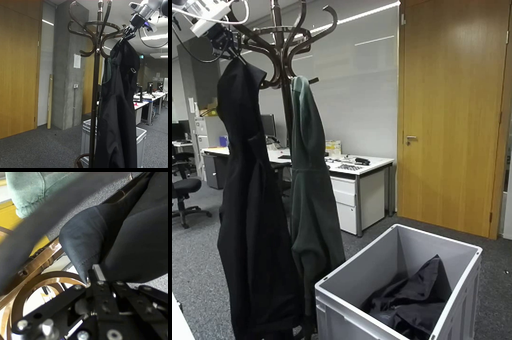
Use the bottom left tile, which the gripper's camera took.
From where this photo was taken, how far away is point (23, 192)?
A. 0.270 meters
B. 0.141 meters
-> A.
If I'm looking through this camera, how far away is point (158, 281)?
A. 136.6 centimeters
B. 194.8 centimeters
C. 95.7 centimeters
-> B.
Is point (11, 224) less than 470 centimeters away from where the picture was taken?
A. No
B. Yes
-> B.
